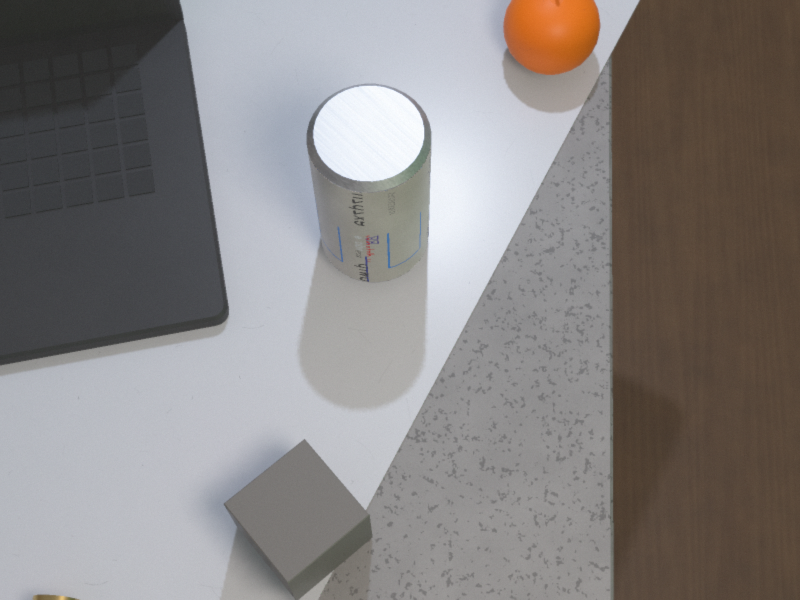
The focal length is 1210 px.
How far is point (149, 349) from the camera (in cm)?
71.8
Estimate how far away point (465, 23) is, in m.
0.808
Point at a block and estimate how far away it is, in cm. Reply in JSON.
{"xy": [300, 519], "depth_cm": 62.2}
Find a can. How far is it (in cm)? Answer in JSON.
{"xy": [371, 180], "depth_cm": 62.3}
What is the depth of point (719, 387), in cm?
137.1
